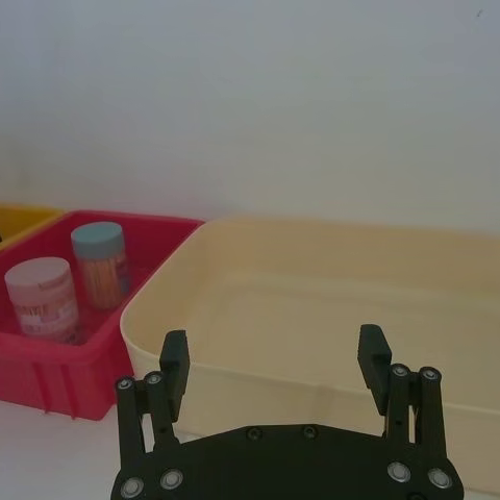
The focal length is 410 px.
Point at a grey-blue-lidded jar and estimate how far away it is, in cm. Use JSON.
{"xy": [98, 242], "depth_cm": 37.4}
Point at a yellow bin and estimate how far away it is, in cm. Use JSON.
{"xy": [15, 221], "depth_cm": 50.6}
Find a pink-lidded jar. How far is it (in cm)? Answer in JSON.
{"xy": [40, 283], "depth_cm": 30.5}
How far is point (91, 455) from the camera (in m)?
0.264
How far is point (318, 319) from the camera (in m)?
0.375
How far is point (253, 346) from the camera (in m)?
0.350
